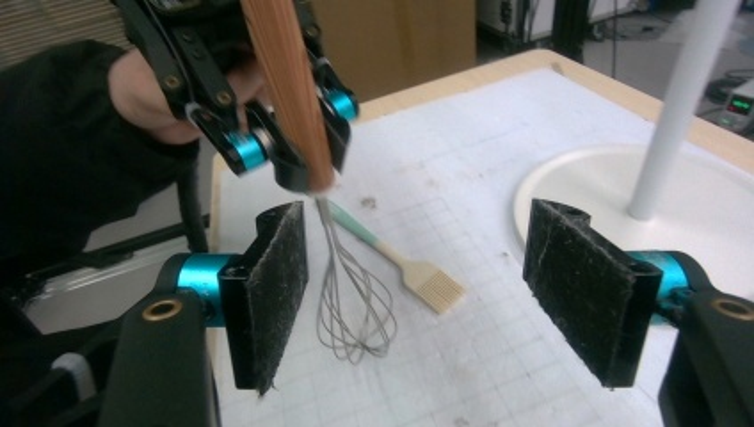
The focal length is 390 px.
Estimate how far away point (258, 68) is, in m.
0.226
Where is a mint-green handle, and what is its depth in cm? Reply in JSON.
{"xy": [347, 221], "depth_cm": 39.9}
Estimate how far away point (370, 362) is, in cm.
28.7
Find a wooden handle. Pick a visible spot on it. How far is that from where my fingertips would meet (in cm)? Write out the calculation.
Where the fingertips would meet: pixel (408, 235), depth ≈ 11.2 cm
Wooden handle: pixel (287, 86), depth ≈ 14.4 cm
Forward = object depth - fingertip depth = 14.4 - 11.2 = 3.2 cm
Right of the fingertips ≈ -4.2 cm
Down from the fingertips ≈ -5.4 cm
Total distance = √(forward² + right² + down²) = √(3.2² + (-4.2)² + (-5.4)²) = 7.6 cm
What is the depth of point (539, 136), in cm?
45.6
